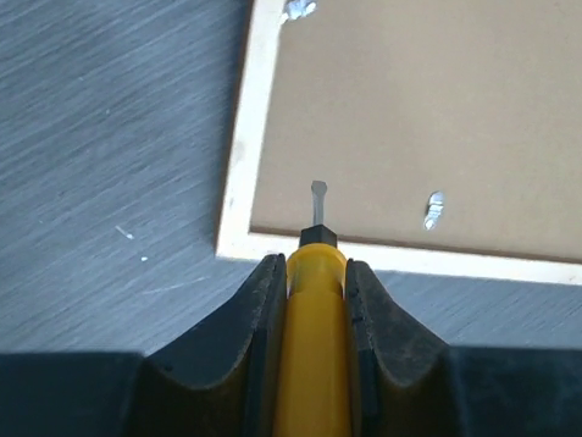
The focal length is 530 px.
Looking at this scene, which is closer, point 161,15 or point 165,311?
point 161,15

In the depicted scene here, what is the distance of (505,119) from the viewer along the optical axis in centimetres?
31.0

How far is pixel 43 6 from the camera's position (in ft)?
0.815

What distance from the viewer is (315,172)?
0.291m

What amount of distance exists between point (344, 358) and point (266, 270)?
0.116 ft

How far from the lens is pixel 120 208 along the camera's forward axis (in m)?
0.279

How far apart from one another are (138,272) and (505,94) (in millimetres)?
235

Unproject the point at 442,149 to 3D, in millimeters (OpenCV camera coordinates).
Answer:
(89, -41, 305)

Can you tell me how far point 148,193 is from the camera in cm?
28.1

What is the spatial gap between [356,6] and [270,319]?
222 mm

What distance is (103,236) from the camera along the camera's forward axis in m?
0.281

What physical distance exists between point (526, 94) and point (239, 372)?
0.296m

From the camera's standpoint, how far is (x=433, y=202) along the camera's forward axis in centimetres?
31.2

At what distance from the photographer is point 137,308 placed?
0.294 meters

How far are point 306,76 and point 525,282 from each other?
20.7 cm

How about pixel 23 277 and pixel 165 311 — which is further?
pixel 165 311

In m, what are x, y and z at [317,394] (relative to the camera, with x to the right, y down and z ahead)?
(0.005, 0.031, 0.094)

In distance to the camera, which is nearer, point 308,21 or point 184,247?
point 308,21

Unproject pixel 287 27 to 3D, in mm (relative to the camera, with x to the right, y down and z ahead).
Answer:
(-1, -98, 268)

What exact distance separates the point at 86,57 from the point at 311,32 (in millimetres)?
112

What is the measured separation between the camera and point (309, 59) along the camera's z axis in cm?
27.5
